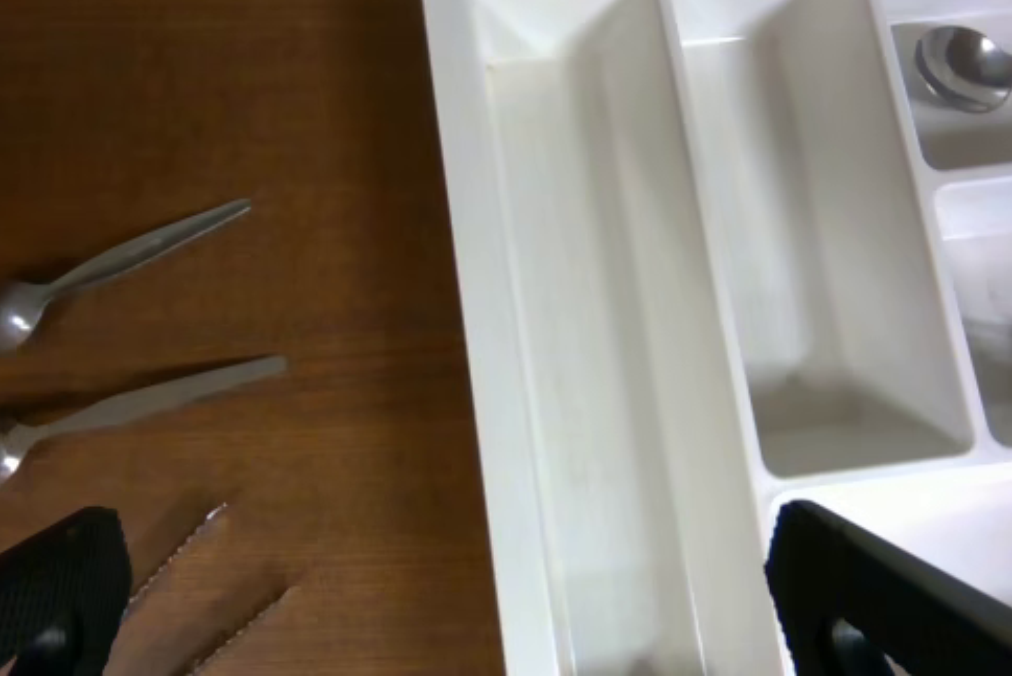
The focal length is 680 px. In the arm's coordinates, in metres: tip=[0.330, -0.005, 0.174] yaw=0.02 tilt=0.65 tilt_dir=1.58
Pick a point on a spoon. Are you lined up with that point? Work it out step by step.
Spoon: at (3, 317)
Going straight down, the gripper lands at: (447, 470)
Offset right in the image ≈ -0.182 m
Offset up in the image ≈ 0.060 m
Image right, in the arm's axes = (cos(yaw), sin(yaw)) = (cos(0.02), sin(0.02)) = (1.000, 0.020)
Image up, in the arm's axes = (-sin(yaw), cos(yaw)) = (-0.020, 1.000)
Move = offset right * image right + offset up * image up = -0.182 * (1.000, 0.020) + 0.060 * (-0.020, 1.000) = (-0.183, 0.056) m
Target = tip + move = (0.330, -0.005) + (-0.183, 0.056) = (0.147, 0.051) m
Length of the move = sqrt((-0.183)^2 + 0.056^2) = 0.191 m
Lined up (within 0.02 m)? 0.191 >= 0.02, so no
